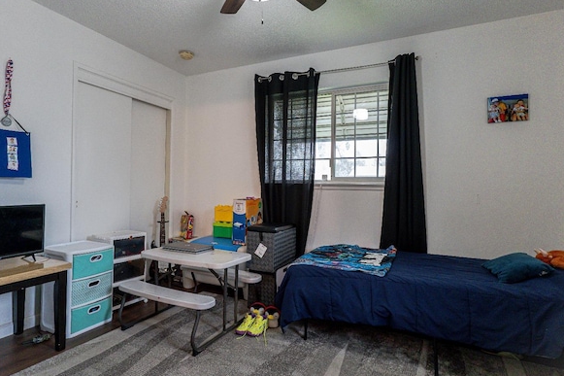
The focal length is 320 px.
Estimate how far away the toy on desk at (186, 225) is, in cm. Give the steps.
Edges: (187, 211), (186, 239)
Real span across the line of sight: about 35.3 cm
Span in the image = sqrt((187 - 186)^2 + (239 - 211)^2) = 28 px
Depth = focal length * real span / span in the image = 320 * 35.3 / 28 = 403.4 cm
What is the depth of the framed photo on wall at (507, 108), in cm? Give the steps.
Edges: (487, 109), (528, 107)
Real span across the line of sight: about 35.0 cm
Span in the image = sqrt((528 - 487)^2 + (109 - 107)^2) = 41 px
Depth = focal length * real span / span in the image = 320 * 35.0 / 41 = 273.2 cm
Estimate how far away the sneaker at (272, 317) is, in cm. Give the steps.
Edges: (271, 305), (274, 328)
Real span across the line of sight: about 19.0 cm
Span in the image = sqrt((274 - 271)^2 + (328 - 305)^2) = 23 px
Depth = focal length * real span / span in the image = 320 * 19.0 / 23 = 264.3 cm
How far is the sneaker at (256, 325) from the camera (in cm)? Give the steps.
Edges: (266, 313), (252, 336)
Real span across the line of sight: about 21.3 cm
Span in the image = sqrt((266 - 252)^2 + (336 - 313)^2) = 27 px
Depth = focal length * real span / span in the image = 320 * 21.3 / 27 = 252.4 cm
